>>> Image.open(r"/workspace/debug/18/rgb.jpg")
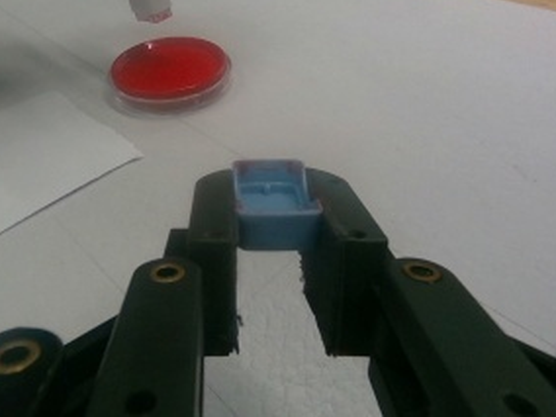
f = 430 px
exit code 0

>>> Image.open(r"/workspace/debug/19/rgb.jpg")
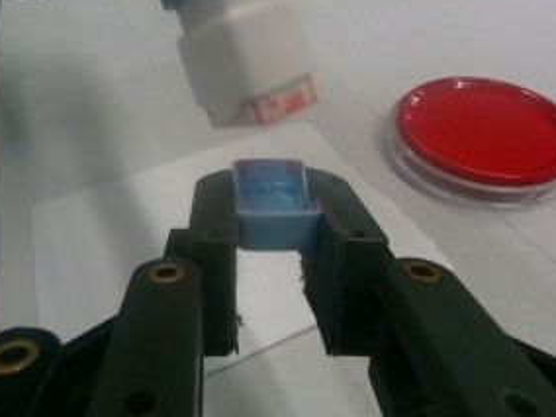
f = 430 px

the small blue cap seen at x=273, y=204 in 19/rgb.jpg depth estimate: 9 centimeters
